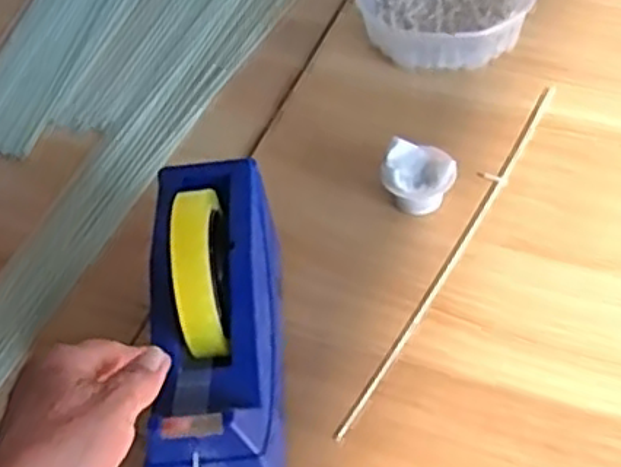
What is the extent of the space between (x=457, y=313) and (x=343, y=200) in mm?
135

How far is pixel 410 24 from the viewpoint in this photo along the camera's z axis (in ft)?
2.490

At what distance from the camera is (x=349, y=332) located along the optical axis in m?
0.562

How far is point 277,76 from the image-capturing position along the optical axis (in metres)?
0.753

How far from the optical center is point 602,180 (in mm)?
633

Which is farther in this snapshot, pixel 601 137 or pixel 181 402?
pixel 601 137

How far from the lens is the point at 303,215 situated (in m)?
0.636

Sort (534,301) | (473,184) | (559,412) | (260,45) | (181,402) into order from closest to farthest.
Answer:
(181,402) → (559,412) → (534,301) → (473,184) → (260,45)

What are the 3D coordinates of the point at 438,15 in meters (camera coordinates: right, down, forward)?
(0.117, -0.200, 0.761)

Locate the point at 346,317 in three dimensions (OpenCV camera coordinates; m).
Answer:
(0.025, 0.057, 0.570)

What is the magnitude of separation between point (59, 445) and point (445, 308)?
1.011 ft

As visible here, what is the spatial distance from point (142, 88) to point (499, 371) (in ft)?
1.363

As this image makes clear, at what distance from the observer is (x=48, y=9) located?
33.15 inches

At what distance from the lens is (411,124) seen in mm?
692

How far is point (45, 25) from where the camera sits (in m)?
0.821

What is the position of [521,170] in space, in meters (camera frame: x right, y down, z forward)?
(0.163, -0.049, 0.641)

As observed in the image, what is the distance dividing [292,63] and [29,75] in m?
0.243

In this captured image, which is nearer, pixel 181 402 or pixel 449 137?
pixel 181 402

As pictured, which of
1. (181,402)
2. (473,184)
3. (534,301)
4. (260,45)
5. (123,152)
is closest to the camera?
(181,402)

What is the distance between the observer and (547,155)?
2.134ft

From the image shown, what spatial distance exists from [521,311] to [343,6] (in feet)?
1.238

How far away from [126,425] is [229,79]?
465mm

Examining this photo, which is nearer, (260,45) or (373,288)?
(373,288)
